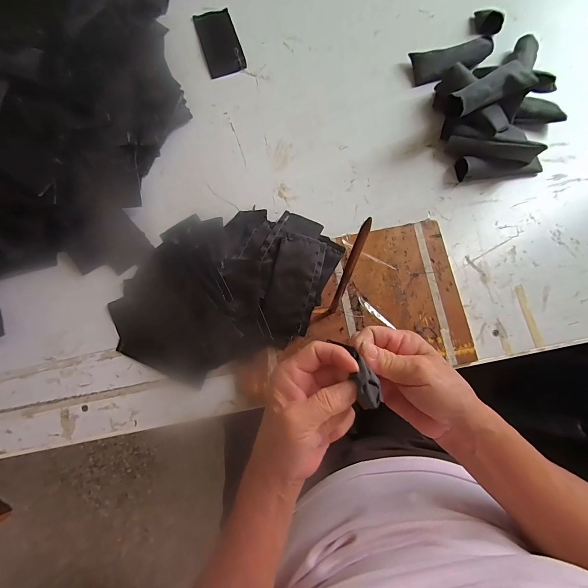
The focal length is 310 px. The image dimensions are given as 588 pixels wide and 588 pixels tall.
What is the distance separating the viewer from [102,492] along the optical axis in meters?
1.059

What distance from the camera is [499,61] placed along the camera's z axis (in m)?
0.451

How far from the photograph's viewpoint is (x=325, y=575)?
0.873 feet

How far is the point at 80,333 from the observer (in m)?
0.387

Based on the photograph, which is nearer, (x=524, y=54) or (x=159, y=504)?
(x=524, y=54)

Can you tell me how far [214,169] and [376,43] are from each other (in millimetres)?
308

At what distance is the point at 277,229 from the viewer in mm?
387

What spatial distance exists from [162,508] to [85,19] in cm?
127.7

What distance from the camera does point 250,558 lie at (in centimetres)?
24.1

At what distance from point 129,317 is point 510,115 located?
0.552 meters

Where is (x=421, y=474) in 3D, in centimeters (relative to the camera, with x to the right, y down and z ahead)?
(13.0, 18.4, 31.8)

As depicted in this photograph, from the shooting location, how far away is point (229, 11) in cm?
48.0

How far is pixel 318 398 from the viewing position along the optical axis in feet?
0.753

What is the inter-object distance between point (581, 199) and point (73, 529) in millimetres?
1579

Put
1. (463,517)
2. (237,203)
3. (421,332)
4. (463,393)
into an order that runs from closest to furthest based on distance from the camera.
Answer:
(463,393) → (463,517) → (421,332) → (237,203)

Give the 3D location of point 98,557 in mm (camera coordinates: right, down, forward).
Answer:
(-643, 867, 1024)

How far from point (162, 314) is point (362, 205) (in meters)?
0.288

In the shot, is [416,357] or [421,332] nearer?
[416,357]

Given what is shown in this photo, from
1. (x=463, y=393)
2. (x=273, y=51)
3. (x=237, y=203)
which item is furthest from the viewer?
(x=273, y=51)

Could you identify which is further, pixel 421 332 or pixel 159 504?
pixel 159 504

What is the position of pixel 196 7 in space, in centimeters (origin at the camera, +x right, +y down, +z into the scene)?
(-14.9, -44.1, 48.0)

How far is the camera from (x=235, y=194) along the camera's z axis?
0.418m

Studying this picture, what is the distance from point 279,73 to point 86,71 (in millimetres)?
253
